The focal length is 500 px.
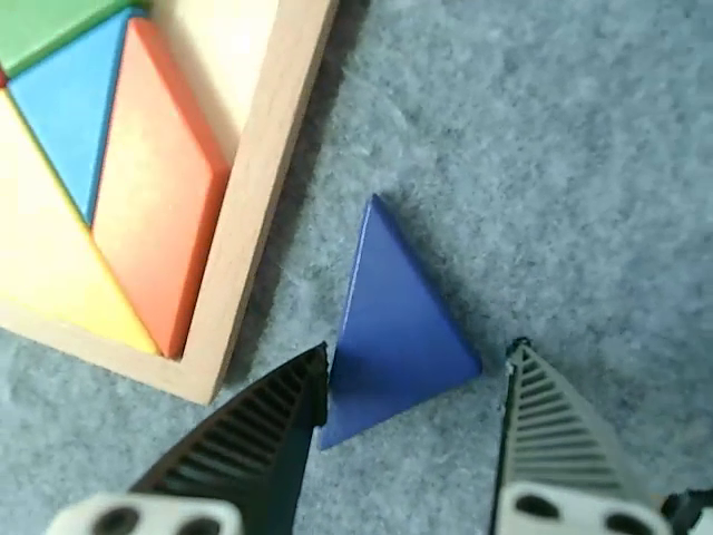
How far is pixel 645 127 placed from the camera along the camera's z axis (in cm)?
10.1

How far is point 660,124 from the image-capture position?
101mm

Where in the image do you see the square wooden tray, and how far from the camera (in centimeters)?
(263, 191), 10.9 centimeters

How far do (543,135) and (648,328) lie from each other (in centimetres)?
5.0

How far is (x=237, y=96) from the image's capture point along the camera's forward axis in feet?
0.360

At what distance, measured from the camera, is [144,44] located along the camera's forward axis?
103 mm

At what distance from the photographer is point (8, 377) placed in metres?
0.146

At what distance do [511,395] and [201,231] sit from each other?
0.244ft

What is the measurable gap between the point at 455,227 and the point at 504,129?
0.023 metres

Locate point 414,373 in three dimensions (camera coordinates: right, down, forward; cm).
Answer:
(1.4, 2.5, 11.7)

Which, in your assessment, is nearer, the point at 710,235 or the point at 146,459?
the point at 710,235

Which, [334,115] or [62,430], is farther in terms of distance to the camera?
[62,430]

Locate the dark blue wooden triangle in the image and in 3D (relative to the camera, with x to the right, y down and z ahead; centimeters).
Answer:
[397,336], at (0.9, 1.6, 11.5)

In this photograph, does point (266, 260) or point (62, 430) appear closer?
point (266, 260)

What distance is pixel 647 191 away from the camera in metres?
0.105

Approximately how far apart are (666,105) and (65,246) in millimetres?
134

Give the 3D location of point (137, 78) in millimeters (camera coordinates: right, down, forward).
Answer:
(-45, -39, 105)

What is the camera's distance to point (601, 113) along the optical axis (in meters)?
0.102

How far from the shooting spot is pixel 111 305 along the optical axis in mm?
123
